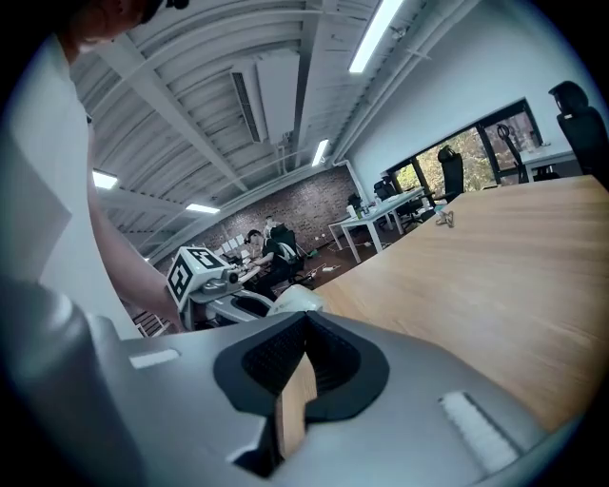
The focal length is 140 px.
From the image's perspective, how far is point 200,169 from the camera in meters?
2.176

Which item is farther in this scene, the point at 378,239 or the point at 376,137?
the point at 376,137

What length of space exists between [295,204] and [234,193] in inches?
70.93

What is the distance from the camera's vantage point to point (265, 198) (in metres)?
4.024

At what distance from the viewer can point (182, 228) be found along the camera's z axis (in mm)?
3469

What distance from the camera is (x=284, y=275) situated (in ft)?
6.443

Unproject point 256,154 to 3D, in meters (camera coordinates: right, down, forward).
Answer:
(-1.060, -1.849, 2.693)

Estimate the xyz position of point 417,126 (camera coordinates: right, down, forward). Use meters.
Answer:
(1.921, -1.989, 1.715)

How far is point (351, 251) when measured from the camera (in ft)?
9.262

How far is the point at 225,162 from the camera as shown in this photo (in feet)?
7.179

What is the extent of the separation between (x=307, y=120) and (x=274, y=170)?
187.4cm

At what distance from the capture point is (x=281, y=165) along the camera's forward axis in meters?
3.287

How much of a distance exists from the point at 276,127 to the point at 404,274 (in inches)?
96.53

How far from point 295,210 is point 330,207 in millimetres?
1074

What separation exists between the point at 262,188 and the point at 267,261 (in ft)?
8.806

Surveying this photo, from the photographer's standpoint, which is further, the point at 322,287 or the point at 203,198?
the point at 203,198

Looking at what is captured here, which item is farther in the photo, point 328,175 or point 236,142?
point 328,175

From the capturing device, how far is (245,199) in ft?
12.733

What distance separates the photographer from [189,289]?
135 millimetres

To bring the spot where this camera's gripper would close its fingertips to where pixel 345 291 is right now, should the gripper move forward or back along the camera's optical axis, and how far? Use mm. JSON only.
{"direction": "forward", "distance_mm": 300}

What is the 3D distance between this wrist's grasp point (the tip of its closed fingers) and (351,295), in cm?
31.7

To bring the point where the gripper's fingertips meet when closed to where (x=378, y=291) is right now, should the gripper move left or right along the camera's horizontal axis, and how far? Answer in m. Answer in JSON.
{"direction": "right", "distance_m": 0.192}

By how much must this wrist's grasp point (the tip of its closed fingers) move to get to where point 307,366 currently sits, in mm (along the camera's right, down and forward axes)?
(10, 181, 112)

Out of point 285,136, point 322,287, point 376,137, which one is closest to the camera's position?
point 322,287

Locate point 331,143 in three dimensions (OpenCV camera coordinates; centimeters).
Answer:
(69.8, -273.0, 350.3)

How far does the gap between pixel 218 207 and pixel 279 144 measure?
2.302 m

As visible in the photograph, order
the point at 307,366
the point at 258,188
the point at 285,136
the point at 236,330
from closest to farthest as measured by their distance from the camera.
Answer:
the point at 236,330
the point at 307,366
the point at 285,136
the point at 258,188
